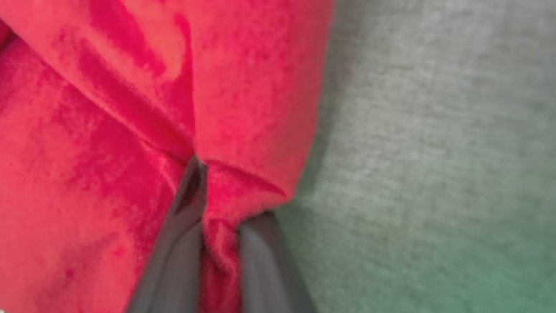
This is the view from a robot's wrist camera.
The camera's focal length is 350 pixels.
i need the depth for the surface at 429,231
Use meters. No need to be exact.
Maybe 0.08 meters.
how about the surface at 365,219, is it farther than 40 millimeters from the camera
yep
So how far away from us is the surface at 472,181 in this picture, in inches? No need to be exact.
The surface at 472,181 sits about 3 inches away.
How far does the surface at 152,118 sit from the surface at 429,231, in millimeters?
Roughly 71 millimeters in a straight line.
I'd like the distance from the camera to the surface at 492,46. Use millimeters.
The camera is 67 millimeters from the surface at 492,46.
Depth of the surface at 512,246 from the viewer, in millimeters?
About 72 millimeters from the camera.
